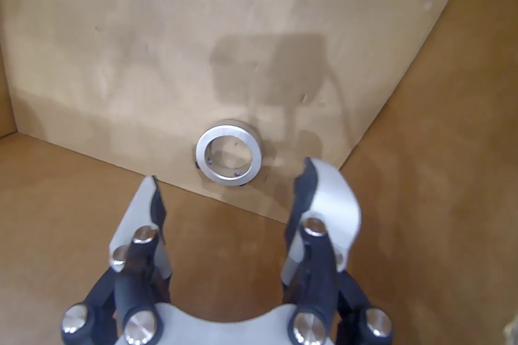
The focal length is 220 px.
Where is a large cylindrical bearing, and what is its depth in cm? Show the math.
Location: (232, 177)
Opposite edges: (195, 152), (262, 152)
Apparent size = 262 - 195 = 67 px
Actual size ≈ 5.0 cm
Depth = focal length * actual size / apparent size = 220 * 5.0 / 67 = 16.4 cm
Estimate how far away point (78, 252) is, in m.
0.135
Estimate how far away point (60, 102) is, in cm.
18.0
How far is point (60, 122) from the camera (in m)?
0.191
